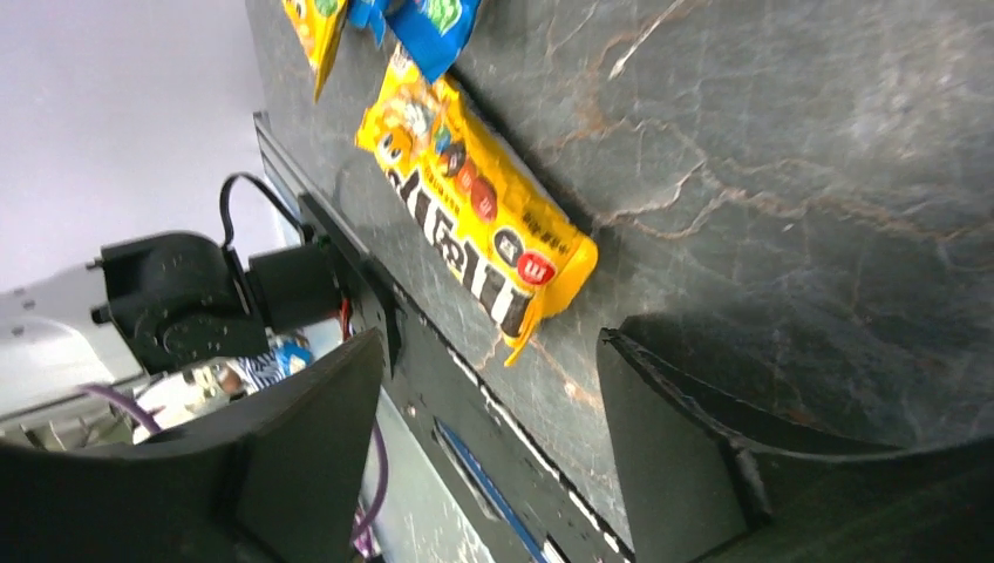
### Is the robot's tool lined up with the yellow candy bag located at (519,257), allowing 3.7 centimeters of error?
yep

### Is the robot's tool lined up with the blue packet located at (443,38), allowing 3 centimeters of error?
nope

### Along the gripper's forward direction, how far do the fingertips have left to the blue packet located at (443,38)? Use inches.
Around 2.6 inches to go.

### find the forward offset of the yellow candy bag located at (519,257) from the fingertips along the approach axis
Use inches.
That'd be 0.7 inches.

